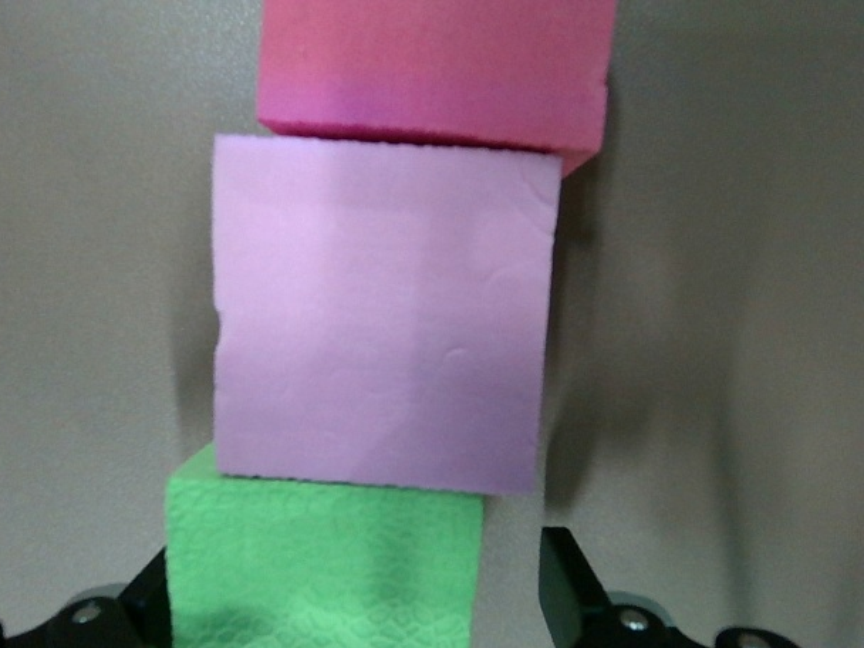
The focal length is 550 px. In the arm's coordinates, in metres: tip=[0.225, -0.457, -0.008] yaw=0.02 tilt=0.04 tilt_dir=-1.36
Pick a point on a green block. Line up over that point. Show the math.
Green block: at (326, 583)
Where the gripper would land: (379, 552)
Offset right in the image: about -0.007 m
Offset up in the image: about 0.024 m, after correcting for the viewing angle (in raw pixels, the point is below the landing spot)
Image right, in the arm's axes = (cos(yaw), sin(yaw)) = (cos(0.02), sin(0.02)) = (1.000, 0.020)
Image up, in the arm's axes = (-sin(yaw), cos(yaw)) = (-0.020, 1.000)
Move = offset right * image right + offset up * image up = -0.007 * (1.000, 0.020) + 0.024 * (-0.020, 1.000) = (-0.007, 0.024) m
New position = tip + move = (0.225, -0.457) + (-0.007, 0.024) = (0.218, -0.433) m
Length of the move = sqrt((-0.007)^2 + 0.024^2) = 0.025 m
Lined up already (within 0.02 m)? 0.025 >= 0.02, so no
